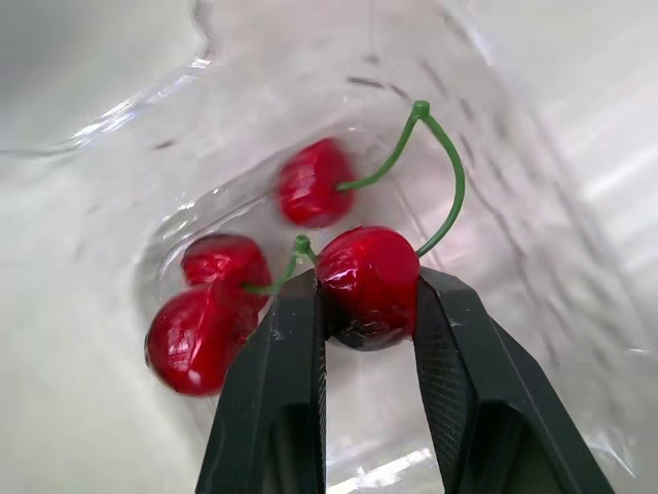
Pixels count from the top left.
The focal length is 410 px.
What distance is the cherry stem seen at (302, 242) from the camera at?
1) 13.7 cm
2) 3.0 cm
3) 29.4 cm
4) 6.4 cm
1
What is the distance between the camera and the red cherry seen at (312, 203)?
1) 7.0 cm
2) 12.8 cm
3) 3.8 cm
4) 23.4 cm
2
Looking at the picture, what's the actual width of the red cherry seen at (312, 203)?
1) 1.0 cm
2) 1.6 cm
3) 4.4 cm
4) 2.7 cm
4
